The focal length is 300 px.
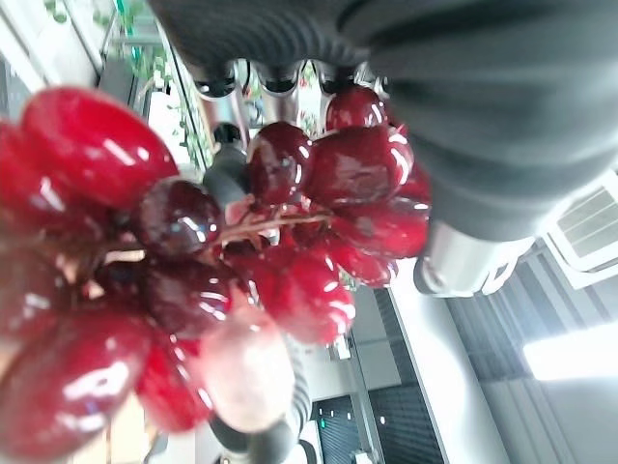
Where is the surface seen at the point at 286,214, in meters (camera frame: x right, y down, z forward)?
(-0.011, -0.013, 0.110)

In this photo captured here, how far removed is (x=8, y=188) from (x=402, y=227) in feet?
0.361

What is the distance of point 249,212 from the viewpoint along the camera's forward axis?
10.8 centimetres

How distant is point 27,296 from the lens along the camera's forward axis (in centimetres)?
7.1

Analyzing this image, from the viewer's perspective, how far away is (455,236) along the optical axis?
7.6 centimetres

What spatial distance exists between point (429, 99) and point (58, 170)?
0.092 metres

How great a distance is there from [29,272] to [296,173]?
76 mm

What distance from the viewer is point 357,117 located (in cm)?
12.1

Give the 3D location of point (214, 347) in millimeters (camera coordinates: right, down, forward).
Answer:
(-33, 32, 98)

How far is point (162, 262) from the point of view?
8.6cm

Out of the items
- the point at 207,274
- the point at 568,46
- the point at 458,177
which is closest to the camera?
the point at 568,46

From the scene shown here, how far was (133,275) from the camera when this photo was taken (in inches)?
3.36

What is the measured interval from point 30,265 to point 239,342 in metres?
0.058

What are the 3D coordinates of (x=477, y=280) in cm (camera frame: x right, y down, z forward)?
(4.5, 0.9, 8.5)

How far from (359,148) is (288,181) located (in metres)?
0.026

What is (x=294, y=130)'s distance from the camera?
103 millimetres

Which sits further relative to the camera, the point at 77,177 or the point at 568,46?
the point at 77,177

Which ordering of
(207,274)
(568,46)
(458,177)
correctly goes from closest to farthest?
(568,46) → (458,177) → (207,274)

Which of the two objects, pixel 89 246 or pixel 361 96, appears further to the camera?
pixel 361 96

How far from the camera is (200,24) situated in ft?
0.257

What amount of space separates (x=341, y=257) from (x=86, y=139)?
8.3 centimetres

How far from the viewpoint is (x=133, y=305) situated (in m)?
0.084
